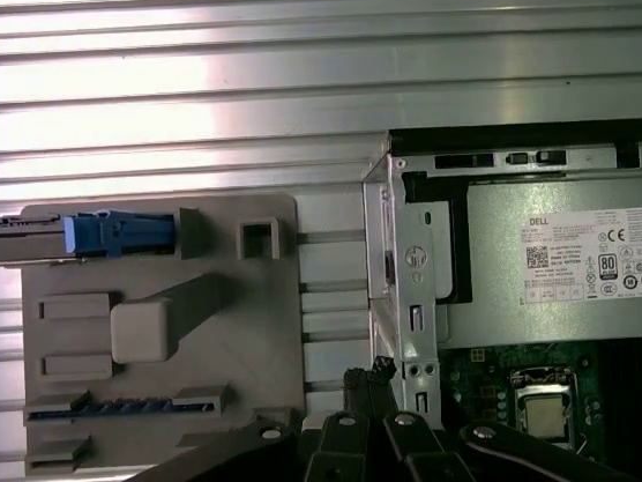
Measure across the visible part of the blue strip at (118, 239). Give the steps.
Physical span ≈ 2.4 cm
Edges: (117, 211), (120, 256)
Span in pixels = √((120 - 117)² + (256 - 211)²) = 45 px
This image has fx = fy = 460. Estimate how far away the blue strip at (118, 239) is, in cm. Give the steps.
Depth = focal length · physical span / span in pixels = 460 · 2.4 / 45 = 24.5 cm
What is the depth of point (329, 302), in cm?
36.7
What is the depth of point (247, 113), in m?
0.37
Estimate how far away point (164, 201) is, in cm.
36.4
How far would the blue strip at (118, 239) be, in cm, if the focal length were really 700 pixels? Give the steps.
Depth = focal length · physical span / span in pixels = 700 · 2.4 / 45 = 37.3 cm
